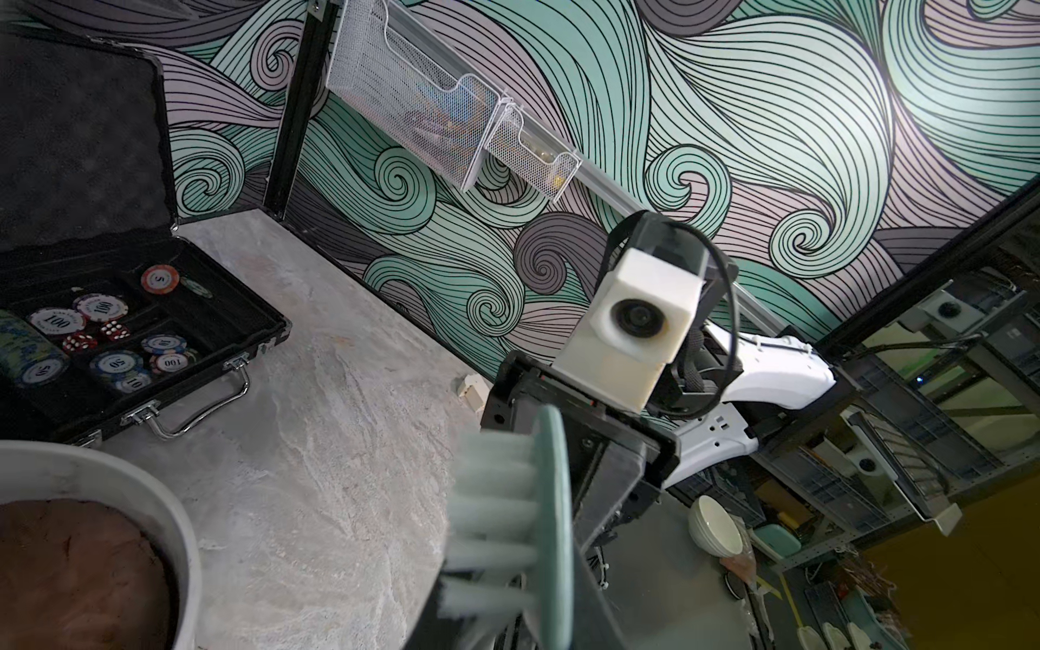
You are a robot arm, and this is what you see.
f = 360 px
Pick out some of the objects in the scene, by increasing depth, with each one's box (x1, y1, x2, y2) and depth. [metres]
poker chip: [90, 350, 144, 380], 0.394 m
poker chip: [112, 370, 152, 394], 0.397 m
poker chip: [73, 294, 128, 323], 0.429 m
poker chip: [151, 352, 192, 373], 0.430 m
poker chip: [140, 334, 187, 355], 0.434 m
poker chip: [141, 264, 180, 295], 0.485 m
white mesh basket: [485, 102, 581, 202], 0.564 m
white mesh basket: [327, 0, 499, 190], 0.597 m
small white plastic object: [458, 374, 490, 414], 0.692 m
white bowl: [688, 496, 743, 557], 0.771 m

